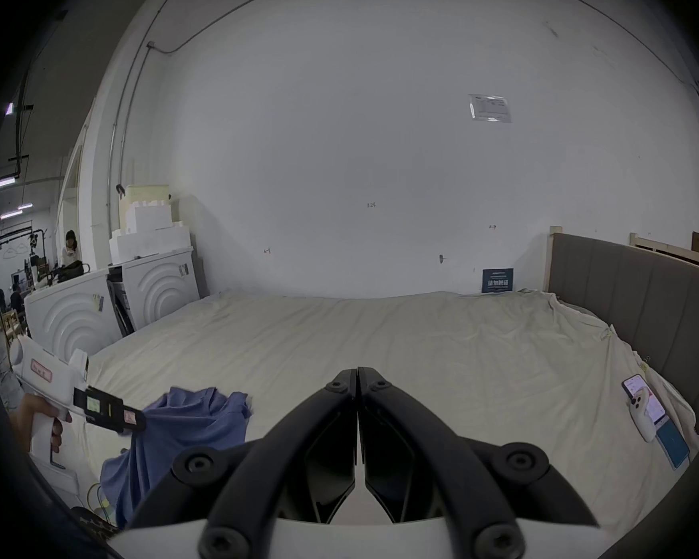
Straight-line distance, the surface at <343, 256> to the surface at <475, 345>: 79.9 cm.
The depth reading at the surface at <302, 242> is 123.8 cm.
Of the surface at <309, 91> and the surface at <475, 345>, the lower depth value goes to the surface at <475, 345>.
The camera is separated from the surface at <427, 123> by 90.5 cm.
